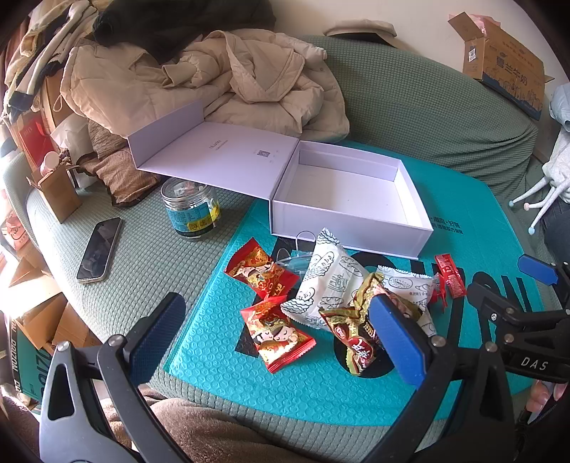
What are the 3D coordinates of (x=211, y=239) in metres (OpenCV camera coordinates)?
(-0.099, 0.016, 0.313)

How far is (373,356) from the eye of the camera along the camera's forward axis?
0.15 meters

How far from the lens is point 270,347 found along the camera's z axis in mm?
188

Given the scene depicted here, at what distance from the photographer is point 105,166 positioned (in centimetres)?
37.0

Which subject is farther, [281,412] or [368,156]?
[368,156]

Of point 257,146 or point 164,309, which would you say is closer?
point 164,309

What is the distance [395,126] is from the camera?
1.729ft

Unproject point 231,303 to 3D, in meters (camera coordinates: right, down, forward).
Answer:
(-0.052, 0.084, 0.234)

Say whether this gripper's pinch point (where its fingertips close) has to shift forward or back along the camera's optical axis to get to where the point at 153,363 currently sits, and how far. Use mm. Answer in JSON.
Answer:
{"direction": "back", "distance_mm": 63}

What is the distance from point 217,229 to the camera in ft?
1.08

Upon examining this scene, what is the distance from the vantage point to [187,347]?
0.19 meters

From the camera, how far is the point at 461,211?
14.32 inches

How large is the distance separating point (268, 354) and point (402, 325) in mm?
149

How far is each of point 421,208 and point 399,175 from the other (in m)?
0.14

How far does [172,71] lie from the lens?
332 millimetres

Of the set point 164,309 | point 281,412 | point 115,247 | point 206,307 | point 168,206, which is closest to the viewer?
point 164,309

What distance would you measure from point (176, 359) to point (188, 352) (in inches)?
0.63

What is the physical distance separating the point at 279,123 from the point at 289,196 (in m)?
0.20

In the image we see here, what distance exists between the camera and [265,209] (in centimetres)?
35.2

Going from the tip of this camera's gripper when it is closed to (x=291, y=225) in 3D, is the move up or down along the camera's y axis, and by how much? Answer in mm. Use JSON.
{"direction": "up", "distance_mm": 39}

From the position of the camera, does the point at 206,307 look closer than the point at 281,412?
No

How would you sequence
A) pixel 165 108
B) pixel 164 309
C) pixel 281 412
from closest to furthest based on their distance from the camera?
pixel 164 309 < pixel 281 412 < pixel 165 108

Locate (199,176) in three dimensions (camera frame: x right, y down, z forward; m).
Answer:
(-0.109, -0.073, 0.285)

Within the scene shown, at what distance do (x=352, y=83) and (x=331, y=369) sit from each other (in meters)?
0.66

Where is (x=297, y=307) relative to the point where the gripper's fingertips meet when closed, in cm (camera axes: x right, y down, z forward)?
(1.8, 4.0, 6.6)

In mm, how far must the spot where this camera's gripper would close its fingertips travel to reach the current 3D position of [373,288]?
88

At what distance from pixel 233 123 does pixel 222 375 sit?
1.528 ft
